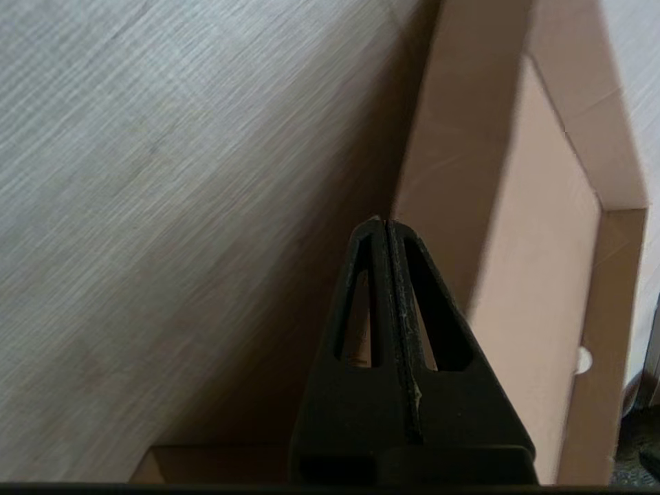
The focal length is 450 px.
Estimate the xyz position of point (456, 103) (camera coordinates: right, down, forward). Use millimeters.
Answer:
(53, -60, 186)

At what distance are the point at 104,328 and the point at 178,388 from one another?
0.164ft

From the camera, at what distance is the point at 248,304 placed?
216mm

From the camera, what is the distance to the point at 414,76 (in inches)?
8.74

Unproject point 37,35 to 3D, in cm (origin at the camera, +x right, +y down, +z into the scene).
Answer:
(-8.0, -5.8, 12.5)

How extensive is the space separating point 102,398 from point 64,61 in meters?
0.130

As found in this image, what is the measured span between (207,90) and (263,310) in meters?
0.108

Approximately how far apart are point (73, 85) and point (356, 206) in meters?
0.137

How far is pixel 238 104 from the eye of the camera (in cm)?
17.1

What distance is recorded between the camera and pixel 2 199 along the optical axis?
136mm

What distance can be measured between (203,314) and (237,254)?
1.23 inches

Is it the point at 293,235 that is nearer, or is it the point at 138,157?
the point at 138,157

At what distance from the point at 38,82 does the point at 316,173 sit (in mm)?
111

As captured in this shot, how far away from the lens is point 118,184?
0.155m

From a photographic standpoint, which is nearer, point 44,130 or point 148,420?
point 44,130

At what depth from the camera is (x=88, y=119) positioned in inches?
5.51

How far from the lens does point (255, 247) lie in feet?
0.673

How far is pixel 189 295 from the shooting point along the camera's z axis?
7.67 inches

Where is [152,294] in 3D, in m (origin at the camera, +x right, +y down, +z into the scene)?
(-0.072, 0.019, 0.184)

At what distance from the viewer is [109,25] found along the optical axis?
5.31 inches

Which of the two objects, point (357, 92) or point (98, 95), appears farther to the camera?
point (357, 92)
